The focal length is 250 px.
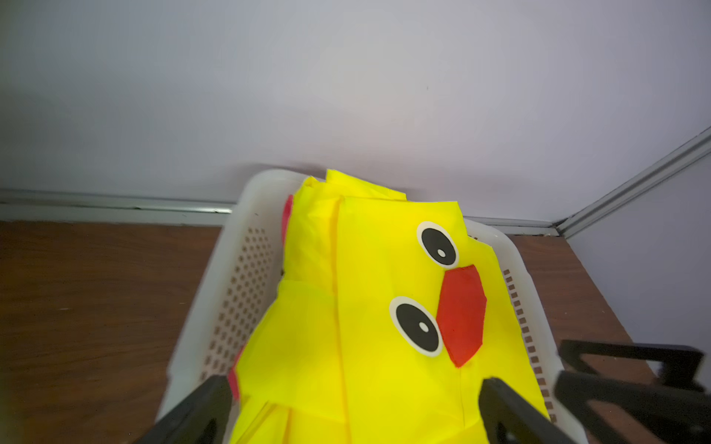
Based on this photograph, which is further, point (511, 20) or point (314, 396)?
point (511, 20)

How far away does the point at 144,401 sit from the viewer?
0.222 meters

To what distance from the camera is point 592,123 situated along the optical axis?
36.1 cm

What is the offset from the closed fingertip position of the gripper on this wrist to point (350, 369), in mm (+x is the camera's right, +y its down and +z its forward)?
(-4, 39, 85)

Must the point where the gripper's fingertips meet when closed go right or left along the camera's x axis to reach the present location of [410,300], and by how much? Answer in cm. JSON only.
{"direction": "right", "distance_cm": 5.0}

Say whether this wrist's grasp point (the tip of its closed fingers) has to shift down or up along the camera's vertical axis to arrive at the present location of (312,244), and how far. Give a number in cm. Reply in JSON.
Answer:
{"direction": "up", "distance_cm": 4.4}

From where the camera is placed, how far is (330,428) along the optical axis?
0.534 ft

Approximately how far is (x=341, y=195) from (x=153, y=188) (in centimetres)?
25.1

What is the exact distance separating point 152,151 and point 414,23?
297 mm

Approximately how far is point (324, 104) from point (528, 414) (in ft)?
0.916

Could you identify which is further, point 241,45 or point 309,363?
point 241,45

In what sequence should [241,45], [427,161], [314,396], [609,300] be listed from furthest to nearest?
[609,300] → [427,161] → [241,45] → [314,396]

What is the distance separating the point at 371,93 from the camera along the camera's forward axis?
266 millimetres

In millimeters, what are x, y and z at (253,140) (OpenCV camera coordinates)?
(-118, -104, 287)

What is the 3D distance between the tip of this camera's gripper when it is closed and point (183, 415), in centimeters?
5.5

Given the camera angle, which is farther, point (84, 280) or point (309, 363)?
point (84, 280)

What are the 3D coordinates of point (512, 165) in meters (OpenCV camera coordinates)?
(0.258, -0.111, 0.409)

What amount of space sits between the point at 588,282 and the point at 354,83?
1.929 ft

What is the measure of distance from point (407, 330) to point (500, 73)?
273mm

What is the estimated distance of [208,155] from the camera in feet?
0.961

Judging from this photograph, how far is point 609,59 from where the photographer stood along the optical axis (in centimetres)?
28.0

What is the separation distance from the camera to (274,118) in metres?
0.270

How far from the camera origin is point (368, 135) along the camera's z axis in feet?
1.020

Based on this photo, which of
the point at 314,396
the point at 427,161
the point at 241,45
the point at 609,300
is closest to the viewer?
the point at 314,396

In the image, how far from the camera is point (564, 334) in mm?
419

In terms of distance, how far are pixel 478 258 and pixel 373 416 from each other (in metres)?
0.207

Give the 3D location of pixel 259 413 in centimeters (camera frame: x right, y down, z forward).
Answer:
(-6.2, 10.6, 16.0)
